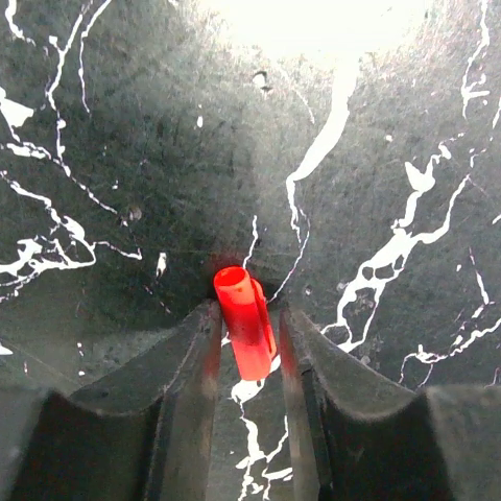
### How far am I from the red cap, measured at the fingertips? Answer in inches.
0.6 inches.

